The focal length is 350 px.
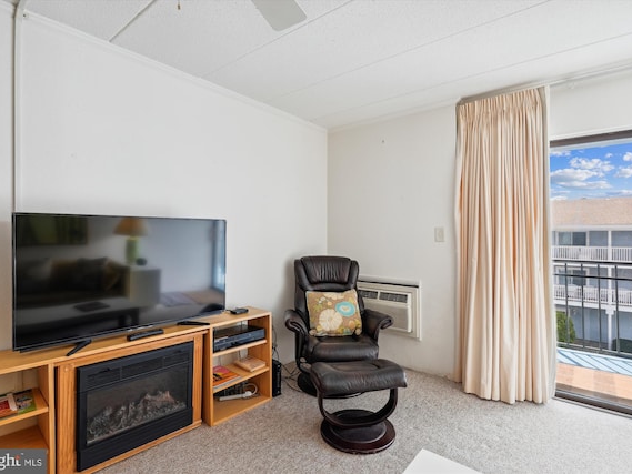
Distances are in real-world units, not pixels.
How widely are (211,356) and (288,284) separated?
4.27 feet

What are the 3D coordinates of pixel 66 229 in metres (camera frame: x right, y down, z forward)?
(-1.33, -0.04, 1.89)

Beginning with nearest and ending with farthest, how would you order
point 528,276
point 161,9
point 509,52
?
point 161,9 < point 509,52 < point 528,276

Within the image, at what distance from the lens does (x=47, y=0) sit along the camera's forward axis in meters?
1.85

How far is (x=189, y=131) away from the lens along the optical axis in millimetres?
2726

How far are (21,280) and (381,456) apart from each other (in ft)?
7.00

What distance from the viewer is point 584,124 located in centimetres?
251

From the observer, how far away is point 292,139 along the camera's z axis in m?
3.59

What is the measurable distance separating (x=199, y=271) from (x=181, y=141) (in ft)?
3.33

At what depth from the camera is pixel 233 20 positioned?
1.95 meters

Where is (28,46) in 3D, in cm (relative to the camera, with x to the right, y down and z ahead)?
(-160, -107, 199)

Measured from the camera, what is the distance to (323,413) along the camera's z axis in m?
2.17

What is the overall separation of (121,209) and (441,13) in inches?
89.9

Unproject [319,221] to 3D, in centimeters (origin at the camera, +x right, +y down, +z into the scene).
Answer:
(4, -17, 392)

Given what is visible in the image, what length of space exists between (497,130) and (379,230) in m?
1.37

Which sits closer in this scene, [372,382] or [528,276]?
[372,382]

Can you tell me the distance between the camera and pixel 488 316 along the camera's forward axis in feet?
8.99

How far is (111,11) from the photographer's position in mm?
1917

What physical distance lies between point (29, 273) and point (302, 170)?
8.16 ft

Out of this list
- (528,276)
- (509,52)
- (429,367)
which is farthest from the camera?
(429,367)

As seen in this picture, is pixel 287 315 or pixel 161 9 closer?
pixel 161 9

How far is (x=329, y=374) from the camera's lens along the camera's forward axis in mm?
2119

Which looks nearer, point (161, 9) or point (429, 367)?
point (161, 9)
